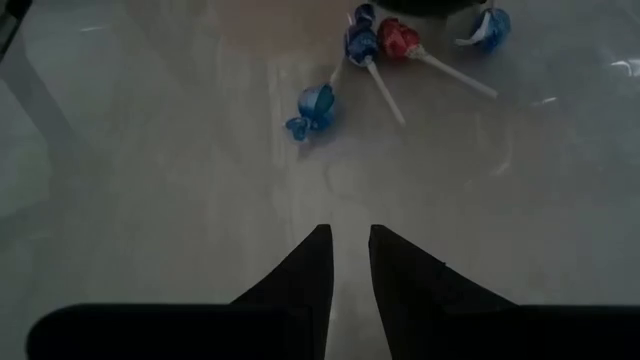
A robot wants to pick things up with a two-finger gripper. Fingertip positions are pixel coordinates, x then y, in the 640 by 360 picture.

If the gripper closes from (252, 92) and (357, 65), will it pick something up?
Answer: No

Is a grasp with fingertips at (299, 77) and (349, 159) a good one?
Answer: Yes

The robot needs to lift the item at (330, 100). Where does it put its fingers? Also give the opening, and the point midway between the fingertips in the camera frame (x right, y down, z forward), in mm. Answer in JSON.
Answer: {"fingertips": [[298, 93], [328, 146]], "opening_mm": 43, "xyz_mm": [-5, -34, 175]}

